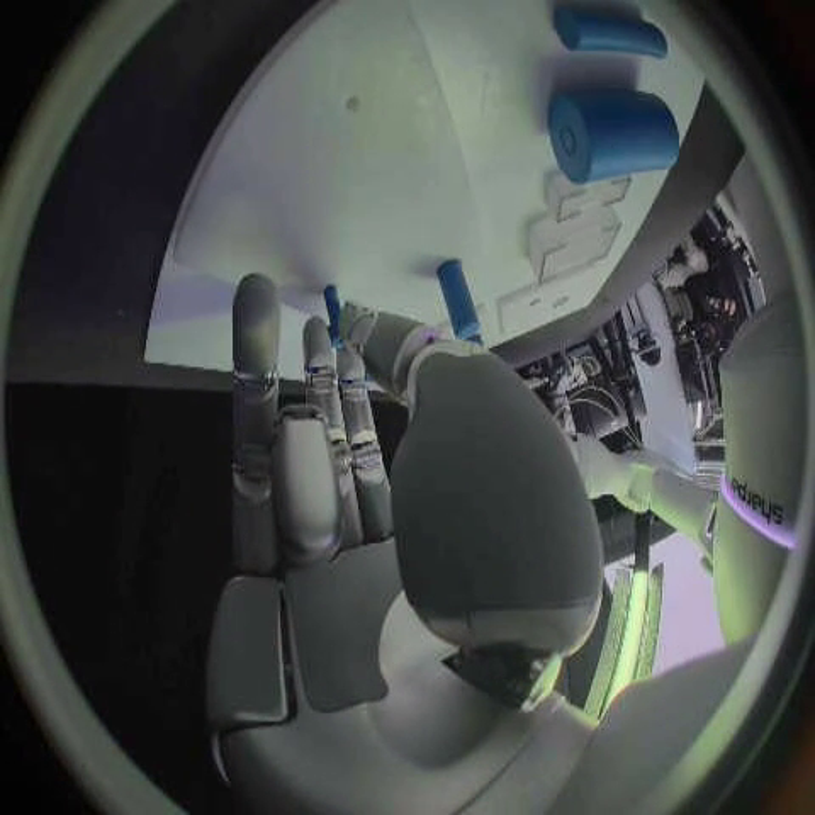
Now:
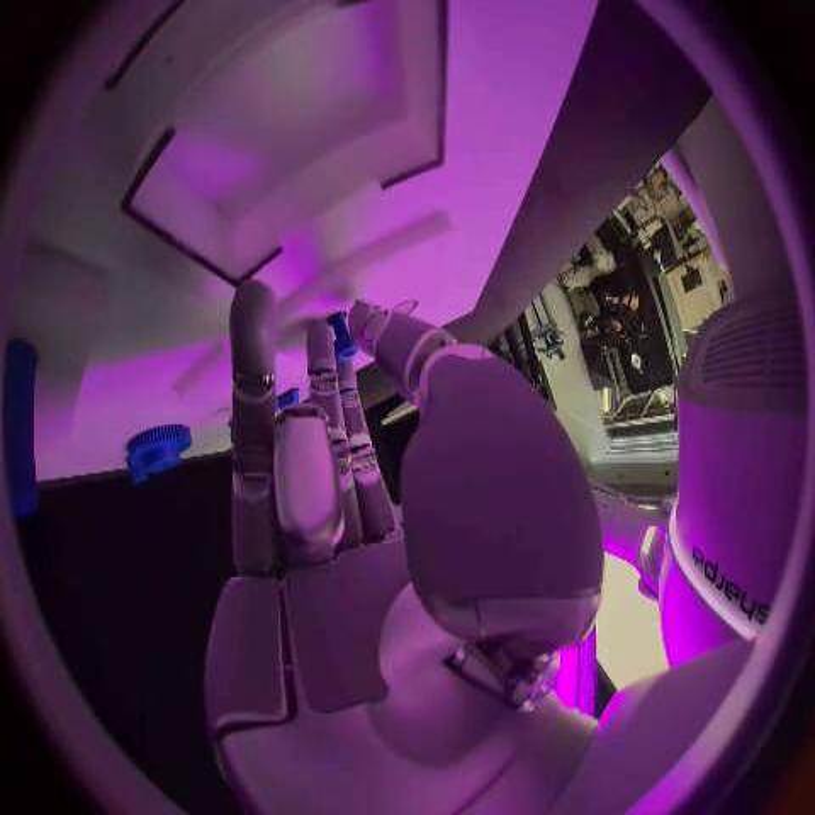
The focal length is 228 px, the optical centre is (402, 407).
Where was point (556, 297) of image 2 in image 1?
[650, 296]
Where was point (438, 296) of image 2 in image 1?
[574, 296]
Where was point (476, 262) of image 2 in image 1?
[597, 278]
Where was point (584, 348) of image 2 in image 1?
[678, 355]
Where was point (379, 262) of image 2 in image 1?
[562, 279]
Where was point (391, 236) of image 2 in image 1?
[570, 269]
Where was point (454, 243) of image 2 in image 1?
[590, 270]
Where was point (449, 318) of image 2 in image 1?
[573, 310]
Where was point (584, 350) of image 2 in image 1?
[678, 357]
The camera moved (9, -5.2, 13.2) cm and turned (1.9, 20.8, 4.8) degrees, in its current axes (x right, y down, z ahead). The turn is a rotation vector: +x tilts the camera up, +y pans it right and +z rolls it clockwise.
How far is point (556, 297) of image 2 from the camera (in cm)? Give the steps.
Same point in image 1: (650, 296)
Lens distortion: too large to triangulate
Estimated depth ~ 229.8 cm
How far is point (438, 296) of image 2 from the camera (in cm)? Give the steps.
Same point in image 1: (574, 296)
Lens distortion: too large to triangulate
Estimated depth ~ 18.1 cm
